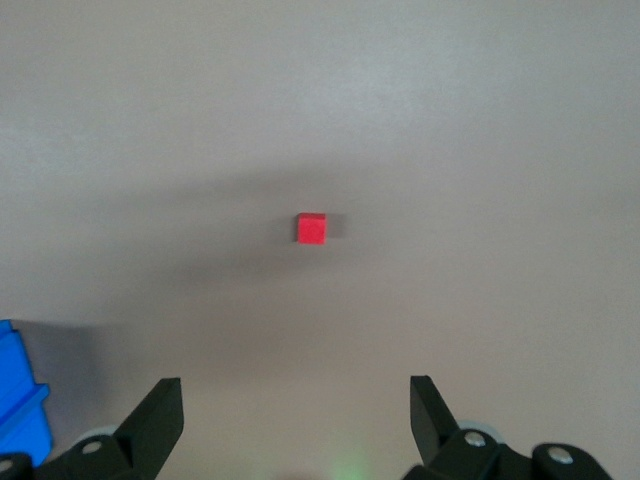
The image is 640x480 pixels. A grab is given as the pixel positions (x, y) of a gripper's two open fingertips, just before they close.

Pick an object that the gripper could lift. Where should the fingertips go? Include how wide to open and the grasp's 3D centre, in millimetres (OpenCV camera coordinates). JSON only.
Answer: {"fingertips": [[292, 226], [332, 227]], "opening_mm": 55, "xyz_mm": [-13, -20, 532]}

